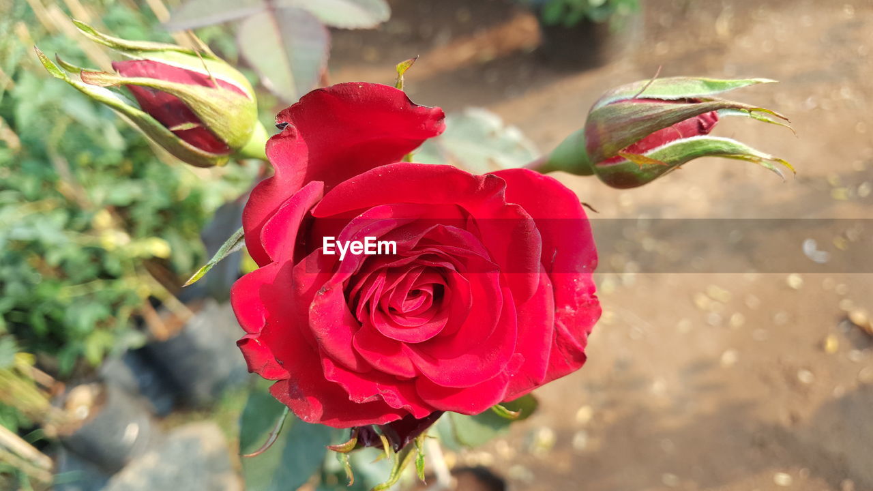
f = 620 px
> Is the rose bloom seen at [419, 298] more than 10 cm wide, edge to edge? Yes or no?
No.
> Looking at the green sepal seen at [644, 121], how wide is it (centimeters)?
0.9
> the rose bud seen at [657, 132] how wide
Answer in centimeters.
2.3
